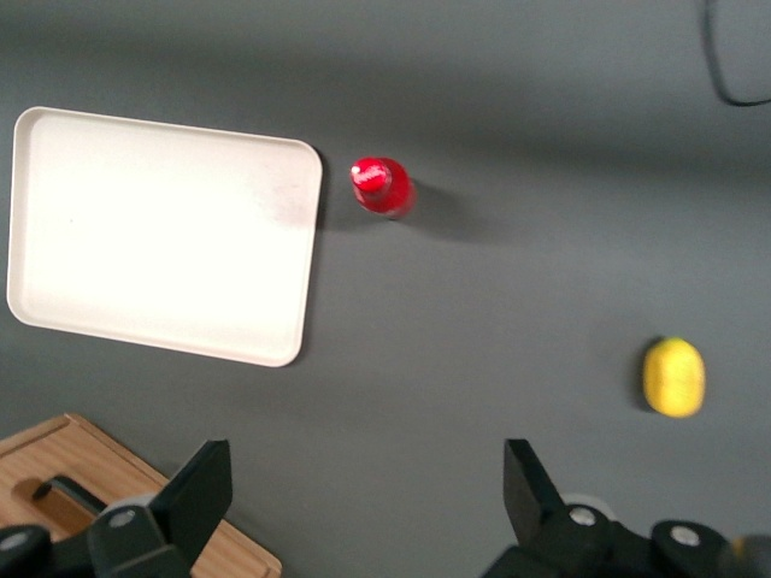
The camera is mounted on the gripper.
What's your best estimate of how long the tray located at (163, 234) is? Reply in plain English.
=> It measures roughly 37.4 centimeters.
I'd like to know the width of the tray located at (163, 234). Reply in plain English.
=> 26.4 centimeters
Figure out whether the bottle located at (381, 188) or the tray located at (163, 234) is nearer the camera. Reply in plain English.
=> It looks like the bottle is nearer.
